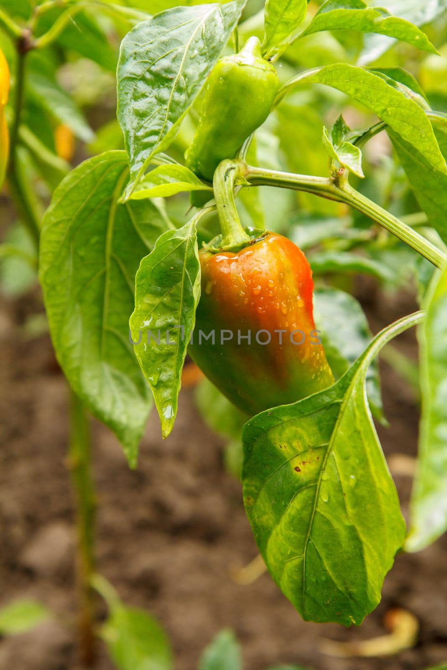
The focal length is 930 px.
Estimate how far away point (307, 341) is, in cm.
42.6
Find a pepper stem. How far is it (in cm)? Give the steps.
Location: (228, 202)
Edge pixels: (225, 160), (232, 245)
Size in pixels = √((232 − 225)² + (245 − 160)²) = 85 px
Actual size ≈ 3.8 cm
Distance = focal length × actual size ÷ size in pixels = 930 × 3.8 ÷ 85 = 41.6 cm
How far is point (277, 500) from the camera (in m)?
0.410
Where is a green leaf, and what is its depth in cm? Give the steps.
Location: (98, 291)
Edge pixels: (90, 159), (133, 465)
Size in pixels = √((133 − 90)² + (465 − 159)²) = 309 px
Actual size ≈ 16.0 cm
Distance = focal length × actual size ÷ size in pixels = 930 × 16.0 ÷ 309 = 48.2 cm
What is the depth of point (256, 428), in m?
0.411
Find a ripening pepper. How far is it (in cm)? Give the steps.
Location: (269, 321)
Edge pixels: (248, 244), (271, 407)
Size in pixels = √((271 − 248)² + (407 − 244)²) = 165 px
Actual size ≈ 7.4 cm
Distance = focal length × actual size ÷ size in pixels = 930 × 7.4 ÷ 165 = 41.7 cm
